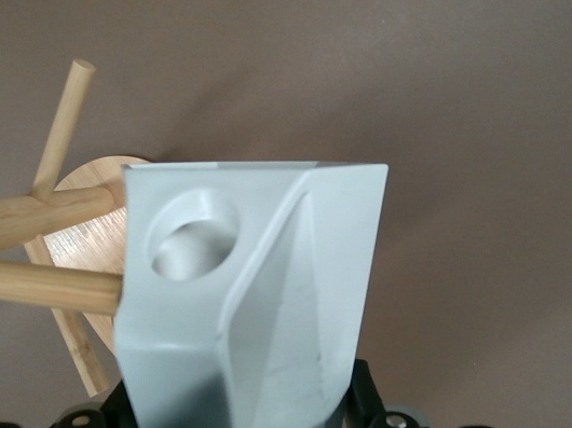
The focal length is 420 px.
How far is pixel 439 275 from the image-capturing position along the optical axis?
37.7 cm

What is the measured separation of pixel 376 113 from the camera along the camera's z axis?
13.81 inches

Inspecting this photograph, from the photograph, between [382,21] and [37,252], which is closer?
[37,252]

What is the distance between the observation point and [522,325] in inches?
15.52

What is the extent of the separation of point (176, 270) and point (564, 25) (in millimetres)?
413

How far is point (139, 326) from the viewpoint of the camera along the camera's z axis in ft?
0.267

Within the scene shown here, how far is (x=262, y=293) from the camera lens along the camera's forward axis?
0.319ft

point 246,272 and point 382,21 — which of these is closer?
point 246,272

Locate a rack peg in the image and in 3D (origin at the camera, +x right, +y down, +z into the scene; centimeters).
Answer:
[19, 281], at (-7.9, 2.0, 12.1)

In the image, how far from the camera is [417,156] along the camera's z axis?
0.360m

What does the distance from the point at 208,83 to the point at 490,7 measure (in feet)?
0.784

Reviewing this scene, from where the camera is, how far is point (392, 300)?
37.4 centimetres

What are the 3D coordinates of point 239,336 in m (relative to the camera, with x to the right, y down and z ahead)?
(-0.011, 0.028, 0.094)

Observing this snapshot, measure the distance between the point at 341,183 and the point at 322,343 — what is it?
46 mm

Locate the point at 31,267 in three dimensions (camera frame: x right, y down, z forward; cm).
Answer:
(-7.8, 1.6, 12.4)

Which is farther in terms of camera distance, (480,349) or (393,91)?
(480,349)

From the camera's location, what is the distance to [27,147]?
1.035 feet

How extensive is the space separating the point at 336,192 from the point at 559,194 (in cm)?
36.1

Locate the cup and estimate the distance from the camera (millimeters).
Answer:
(253, 306), 96 millimeters
